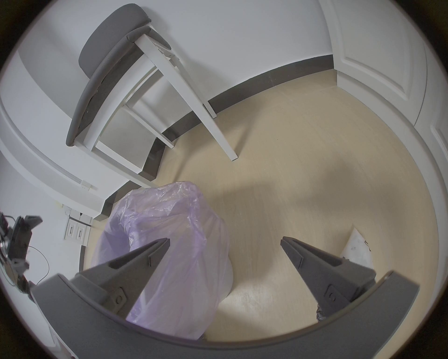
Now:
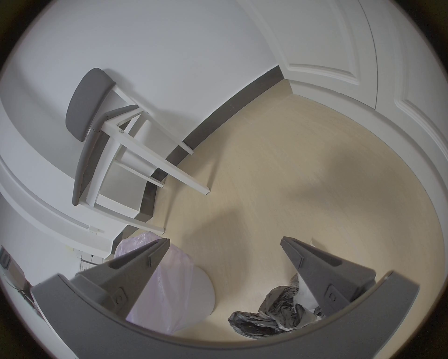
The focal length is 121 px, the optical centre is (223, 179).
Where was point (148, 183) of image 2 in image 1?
[156, 140]
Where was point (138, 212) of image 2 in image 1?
[140, 169]
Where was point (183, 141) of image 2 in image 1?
[208, 102]
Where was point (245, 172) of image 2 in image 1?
[284, 144]
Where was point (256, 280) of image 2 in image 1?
[289, 264]
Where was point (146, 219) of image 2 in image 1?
[150, 179]
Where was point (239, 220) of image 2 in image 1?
[275, 194]
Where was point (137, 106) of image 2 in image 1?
[170, 48]
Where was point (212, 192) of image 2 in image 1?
[241, 159]
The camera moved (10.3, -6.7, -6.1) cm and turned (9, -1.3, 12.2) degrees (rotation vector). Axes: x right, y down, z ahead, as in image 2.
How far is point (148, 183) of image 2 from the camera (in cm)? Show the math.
Same point in image 1: (156, 140)
Lens distortion: too large to triangulate
Estimated depth ≈ 83.0 cm
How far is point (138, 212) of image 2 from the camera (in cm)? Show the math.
Same point in image 1: (140, 169)
Lens distortion: too large to triangulate
Estimated depth ≈ 65.2 cm
